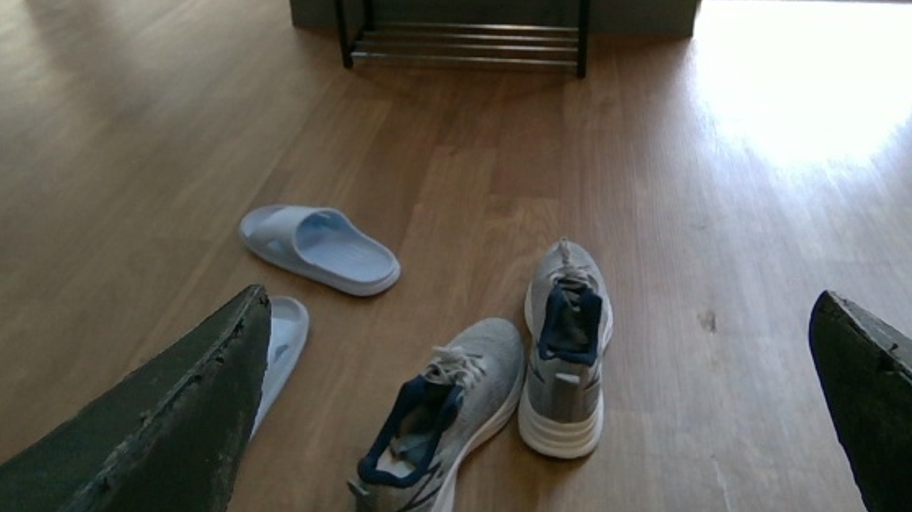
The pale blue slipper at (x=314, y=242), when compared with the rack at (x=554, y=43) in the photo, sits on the left.
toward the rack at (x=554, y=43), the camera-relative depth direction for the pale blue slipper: farther
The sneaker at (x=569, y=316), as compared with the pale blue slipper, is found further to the right in the image.
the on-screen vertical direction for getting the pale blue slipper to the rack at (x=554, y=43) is up
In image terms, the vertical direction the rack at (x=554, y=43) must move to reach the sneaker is down.
